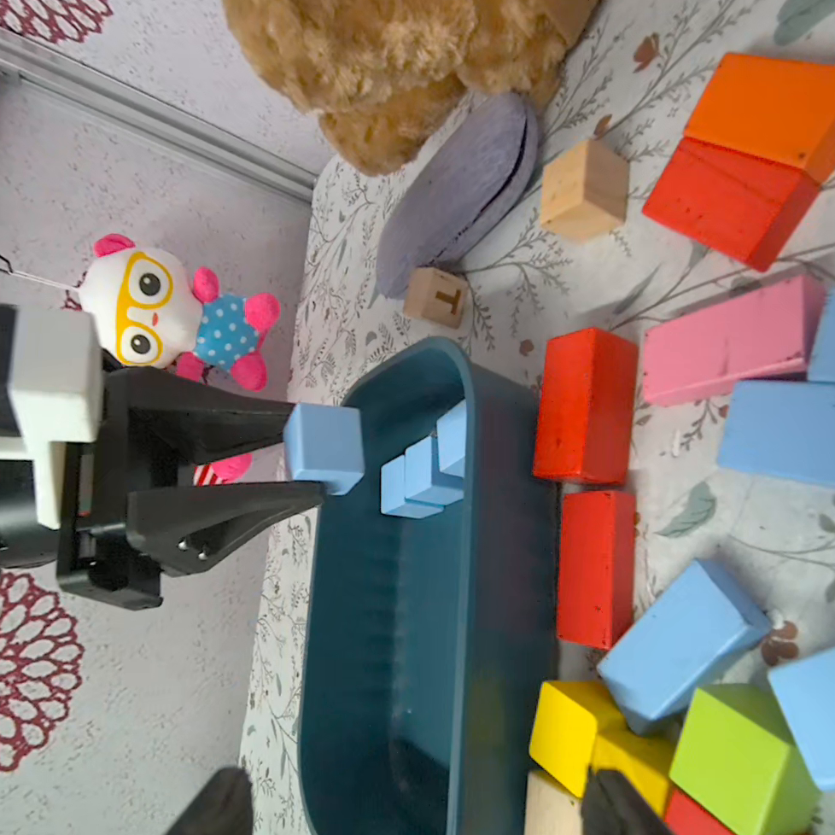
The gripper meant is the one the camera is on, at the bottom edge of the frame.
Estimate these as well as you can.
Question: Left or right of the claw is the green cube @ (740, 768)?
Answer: right

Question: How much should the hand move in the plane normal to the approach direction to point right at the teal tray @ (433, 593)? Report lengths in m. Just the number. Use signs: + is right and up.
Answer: [0.007, -0.133]

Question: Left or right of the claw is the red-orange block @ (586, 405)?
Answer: right

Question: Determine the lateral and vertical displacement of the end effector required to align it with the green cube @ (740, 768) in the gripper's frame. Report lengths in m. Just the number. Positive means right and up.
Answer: [0.093, -0.058]

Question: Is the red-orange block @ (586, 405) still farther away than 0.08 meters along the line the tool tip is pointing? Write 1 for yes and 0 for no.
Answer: 1

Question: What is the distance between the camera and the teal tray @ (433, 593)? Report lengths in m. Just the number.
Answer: 0.360

